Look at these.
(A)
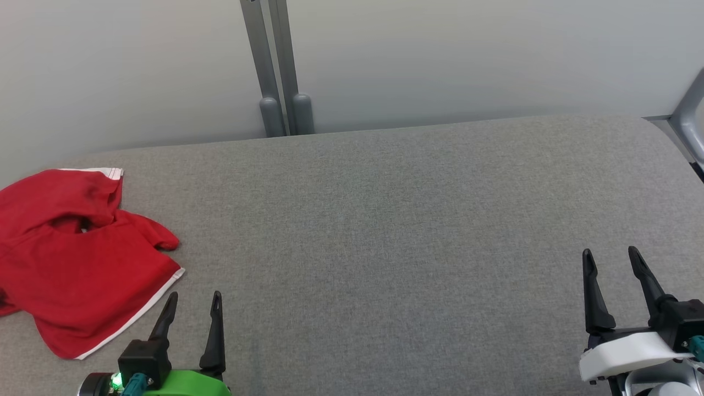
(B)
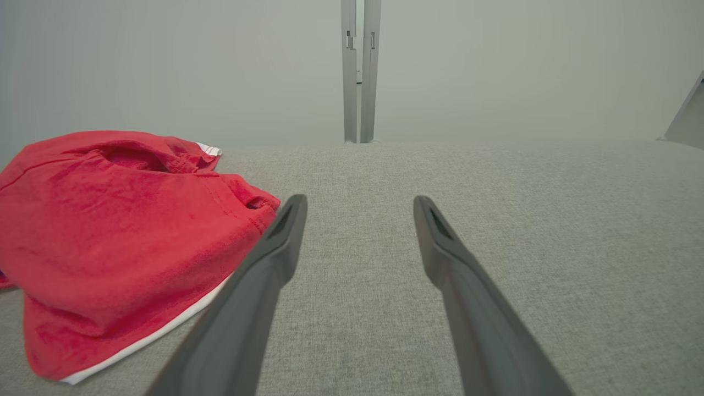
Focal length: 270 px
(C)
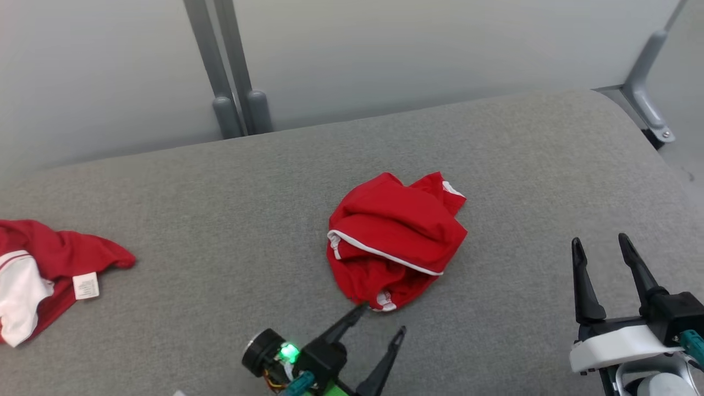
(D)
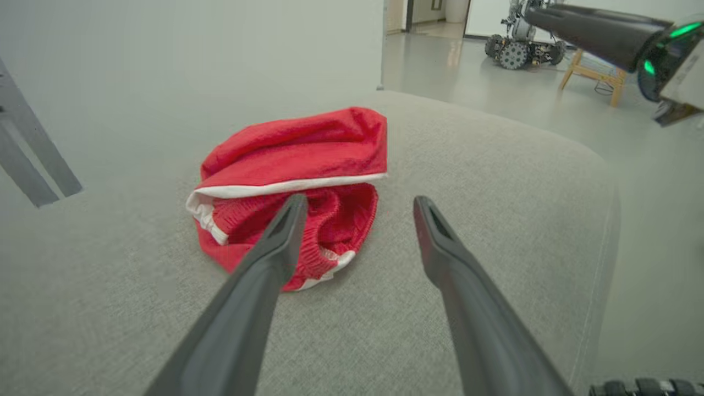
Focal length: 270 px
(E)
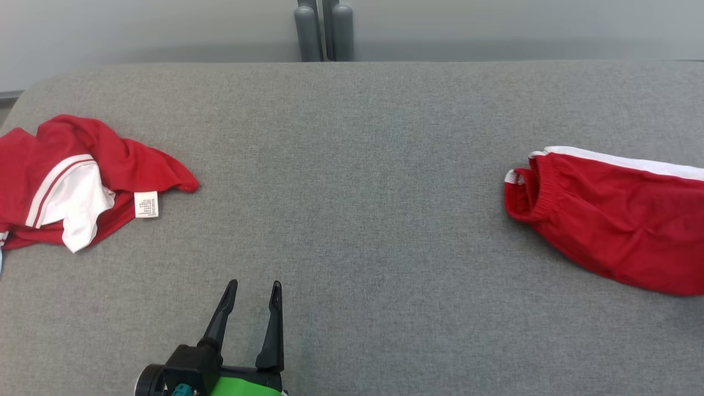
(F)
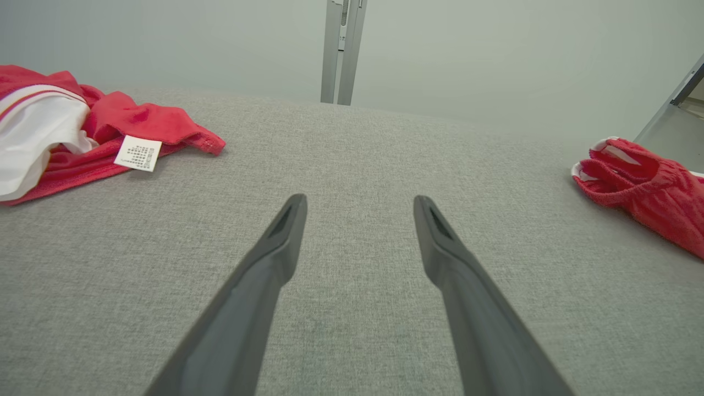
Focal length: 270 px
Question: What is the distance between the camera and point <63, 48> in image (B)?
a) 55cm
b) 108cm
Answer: a

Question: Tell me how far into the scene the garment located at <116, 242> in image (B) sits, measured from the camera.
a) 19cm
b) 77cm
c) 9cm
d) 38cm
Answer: a

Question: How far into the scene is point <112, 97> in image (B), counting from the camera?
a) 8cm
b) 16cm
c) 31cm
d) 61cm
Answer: d

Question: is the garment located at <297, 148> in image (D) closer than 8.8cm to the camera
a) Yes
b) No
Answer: b

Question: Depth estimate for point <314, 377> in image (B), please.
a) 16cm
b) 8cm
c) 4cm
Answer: a

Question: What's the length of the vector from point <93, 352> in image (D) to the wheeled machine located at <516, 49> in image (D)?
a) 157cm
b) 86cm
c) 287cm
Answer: c

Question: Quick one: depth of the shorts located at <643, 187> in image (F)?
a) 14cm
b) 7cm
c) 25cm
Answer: c

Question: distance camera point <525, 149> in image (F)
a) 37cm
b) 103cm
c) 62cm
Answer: a

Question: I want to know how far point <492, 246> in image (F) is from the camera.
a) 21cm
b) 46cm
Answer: a

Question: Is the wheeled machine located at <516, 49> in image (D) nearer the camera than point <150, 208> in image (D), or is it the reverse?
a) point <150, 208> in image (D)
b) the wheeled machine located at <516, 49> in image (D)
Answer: a

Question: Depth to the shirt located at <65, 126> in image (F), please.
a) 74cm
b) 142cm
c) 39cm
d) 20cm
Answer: d

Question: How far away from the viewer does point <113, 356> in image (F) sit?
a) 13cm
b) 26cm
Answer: a

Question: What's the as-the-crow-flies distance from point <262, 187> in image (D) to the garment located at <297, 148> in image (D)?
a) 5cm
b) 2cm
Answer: a

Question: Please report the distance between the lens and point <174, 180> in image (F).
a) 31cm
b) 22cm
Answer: b

